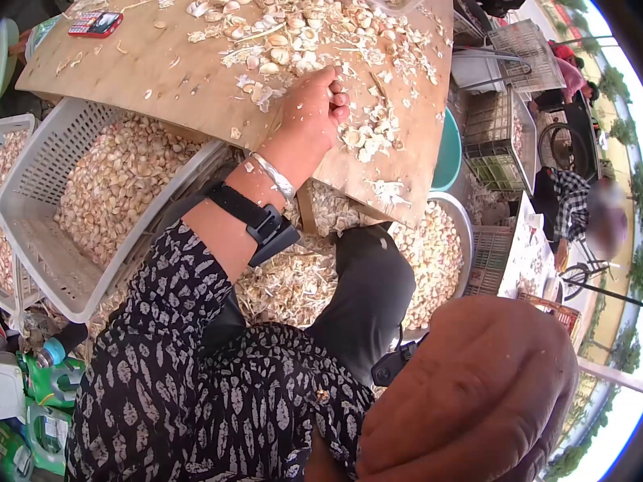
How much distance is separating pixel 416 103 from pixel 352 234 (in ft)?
1.011

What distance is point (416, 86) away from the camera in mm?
404

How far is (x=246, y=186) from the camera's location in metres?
0.217

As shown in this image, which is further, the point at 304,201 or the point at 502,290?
the point at 502,290

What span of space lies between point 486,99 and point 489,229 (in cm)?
80.9

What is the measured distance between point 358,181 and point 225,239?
0.234 meters

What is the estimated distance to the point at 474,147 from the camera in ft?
3.232

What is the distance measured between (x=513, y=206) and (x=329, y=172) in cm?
136.2

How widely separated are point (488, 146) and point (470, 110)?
41.4 centimetres

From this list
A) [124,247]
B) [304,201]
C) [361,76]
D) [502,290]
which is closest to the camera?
[124,247]

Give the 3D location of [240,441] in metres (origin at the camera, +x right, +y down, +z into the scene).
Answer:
(-0.054, 0.140, 0.123)

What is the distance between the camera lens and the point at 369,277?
0.400 m

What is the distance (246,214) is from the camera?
22.0cm

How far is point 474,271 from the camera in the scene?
1001 mm

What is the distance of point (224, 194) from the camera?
0.218 m

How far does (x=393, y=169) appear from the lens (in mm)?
397

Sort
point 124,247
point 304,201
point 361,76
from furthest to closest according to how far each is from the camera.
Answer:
point 304,201 → point 361,76 → point 124,247

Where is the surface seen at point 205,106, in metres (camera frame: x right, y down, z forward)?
(-0.153, -0.185, 0.271)

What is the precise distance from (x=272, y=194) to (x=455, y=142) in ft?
2.923

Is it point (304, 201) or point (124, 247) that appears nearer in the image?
point (124, 247)

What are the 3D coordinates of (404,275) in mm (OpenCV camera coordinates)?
(133, 54, 380)

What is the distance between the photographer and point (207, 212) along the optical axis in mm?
215
